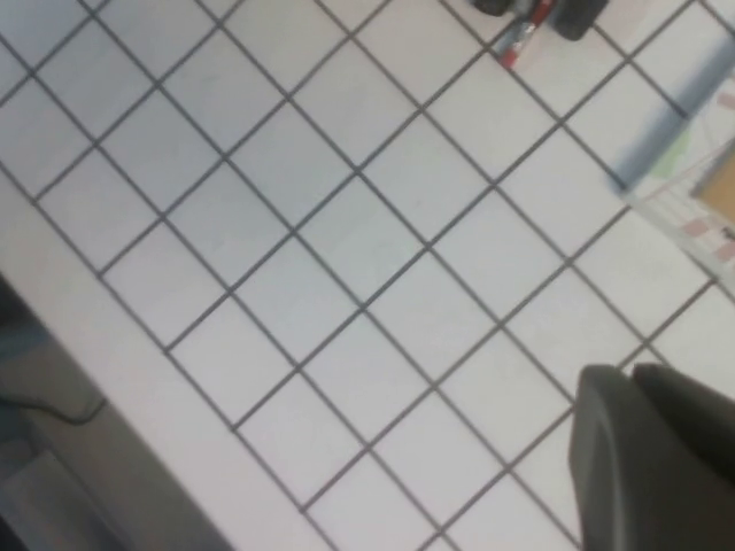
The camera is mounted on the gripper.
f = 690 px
Operator: Is the spot at (198, 484) less than 61 cm from the camera?
Robot: yes
Operator: Is the spot at (702, 227) further back in the scene than the spot at (90, 25)?
Robot: no
Operator: From the camera, how far is the spot at (474, 421)?
Robot: 31.5 cm or so.
Operator: I'd like the distance from the camera to the spot at (389, 320).
Robot: Looks like 32.1 cm.
Operator: i need the depth for the spot at (637, 336)
Robot: Close to 30.9 cm.
Operator: distance from camera to the spot at (508, 76)?
Robot: The camera is 32.3 cm from the spot at (508, 76).
Operator: Next, the distance between the spot at (198, 484) and the spot at (508, 76).
Robot: About 23.8 cm, straight-line.
